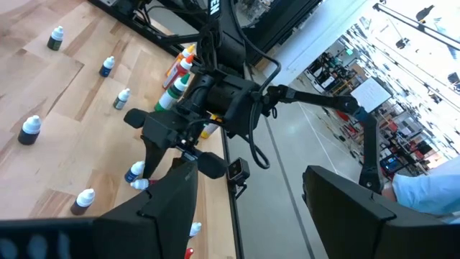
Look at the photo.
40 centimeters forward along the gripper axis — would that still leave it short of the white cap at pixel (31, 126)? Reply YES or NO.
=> NO
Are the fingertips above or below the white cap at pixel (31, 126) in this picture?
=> below
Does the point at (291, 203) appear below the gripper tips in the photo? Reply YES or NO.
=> YES
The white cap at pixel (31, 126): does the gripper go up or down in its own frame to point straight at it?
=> down
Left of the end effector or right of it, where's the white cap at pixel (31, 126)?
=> left
